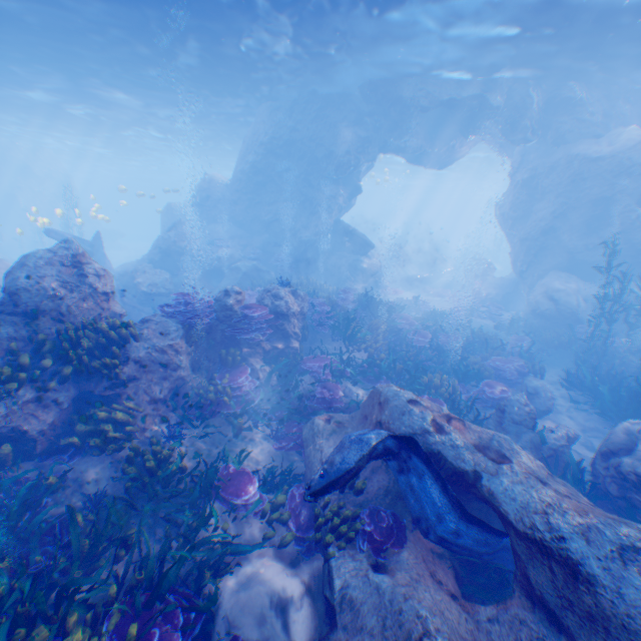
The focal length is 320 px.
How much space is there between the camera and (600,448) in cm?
715

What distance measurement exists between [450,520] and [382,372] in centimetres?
616

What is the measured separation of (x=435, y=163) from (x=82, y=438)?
24.8 metres

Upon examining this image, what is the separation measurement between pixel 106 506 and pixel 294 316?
6600mm

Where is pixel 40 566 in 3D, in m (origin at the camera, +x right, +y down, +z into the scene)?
(-4.14, 3.64, 4.74)

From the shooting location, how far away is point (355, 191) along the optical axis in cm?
2273

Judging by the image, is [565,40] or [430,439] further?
[565,40]

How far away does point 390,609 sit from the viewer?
173 inches

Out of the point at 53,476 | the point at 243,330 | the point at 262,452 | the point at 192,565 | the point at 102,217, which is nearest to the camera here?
the point at 192,565

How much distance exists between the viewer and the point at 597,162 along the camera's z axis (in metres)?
15.9

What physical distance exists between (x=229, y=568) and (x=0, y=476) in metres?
4.43

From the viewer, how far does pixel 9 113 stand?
2619 centimetres

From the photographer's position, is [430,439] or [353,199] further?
[353,199]

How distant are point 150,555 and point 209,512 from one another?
3.32 ft

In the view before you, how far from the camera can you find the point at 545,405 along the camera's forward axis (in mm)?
10586

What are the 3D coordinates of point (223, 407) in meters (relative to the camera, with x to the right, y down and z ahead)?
(-2.56, 2.29, 8.48)

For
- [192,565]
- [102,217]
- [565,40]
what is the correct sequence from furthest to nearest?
[102,217] → [565,40] → [192,565]

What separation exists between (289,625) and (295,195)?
874 inches

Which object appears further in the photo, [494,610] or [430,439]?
[430,439]

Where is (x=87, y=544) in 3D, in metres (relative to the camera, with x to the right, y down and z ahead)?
(-3.72, 3.57, 5.11)

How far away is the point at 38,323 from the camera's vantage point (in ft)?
23.8

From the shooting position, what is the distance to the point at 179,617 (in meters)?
4.33

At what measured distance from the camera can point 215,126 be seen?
2739cm
